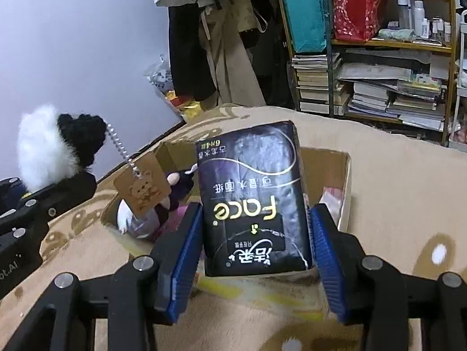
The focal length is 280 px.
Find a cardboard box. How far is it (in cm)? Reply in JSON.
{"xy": [287, 296], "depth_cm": 20.1}
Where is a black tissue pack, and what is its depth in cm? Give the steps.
Location: (254, 198)
Opposite edges: (246, 128), (259, 275)
Span in the image = sqrt((259 - 246)**2 + (275 - 128)**2) = 148 px
Actual span ~ 6.2 cm
Distance = focal length * actual span / span in the image = 280 * 6.2 / 148 = 11.7 cm
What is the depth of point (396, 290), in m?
0.062
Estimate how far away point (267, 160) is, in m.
0.115
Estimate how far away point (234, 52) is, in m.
1.177
